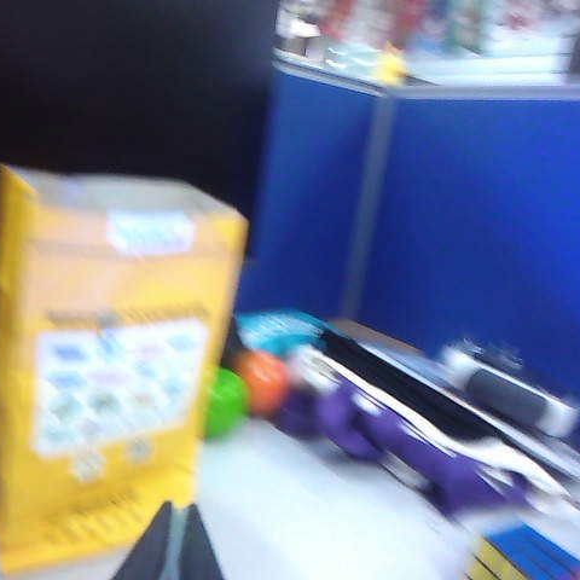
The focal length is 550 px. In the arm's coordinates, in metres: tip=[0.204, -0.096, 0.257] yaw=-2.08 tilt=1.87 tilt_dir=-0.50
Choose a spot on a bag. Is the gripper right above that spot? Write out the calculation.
Bag: pixel (104, 364)
Going straight down, the gripper lands: below the picture
Gap right in the picture ≈ -0.071 m
Gap up in the picture ≈ 0.258 m
Picture right, in the arm's axes = (cos(yaw), sin(yaw)) = (cos(-2.08), sin(-2.08)) = (-0.487, -0.873)
Picture up, in the arm's axes = (-sin(yaw), cos(yaw)) = (0.873, -0.487)
Move = gap right × picture right + gap up × picture up = -0.071 × (-0.487, -0.873) + 0.258 × (0.873, -0.487) = (0.260, -0.064) m
Target = tip + move = (0.204, -0.096) + (0.260, -0.064) = (0.464, -0.160) m
Length of the move = √(0.260² + (-0.064)²) = 0.268 m
Lined up (within 0.02 m)? 0.268 ≥ 0.02, so no
